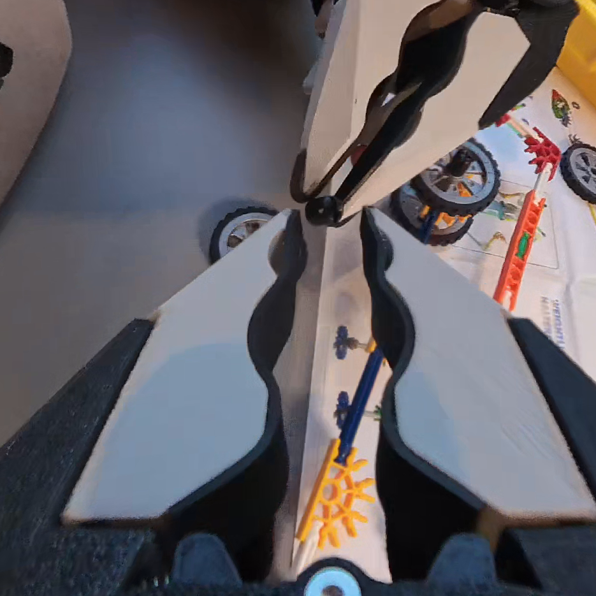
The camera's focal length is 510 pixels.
Can you tell how far the spot at column 417, row 571 is from the camera? 8.0 inches
For the spot at column 43, row 512 and the spot at column 32, row 64, which is farther from the camera? the spot at column 32, row 64
Could you check which is nearer to the camera, the spot at column 256, row 335 or the spot at column 496, row 540? the spot at column 496, row 540
What is the distance between the spot at column 32, row 64 and the spot at column 256, row 335, measured point to point? 8.0 inches
Checking: how far is the spot at column 109, row 51 from my camera right now? 10.8 inches
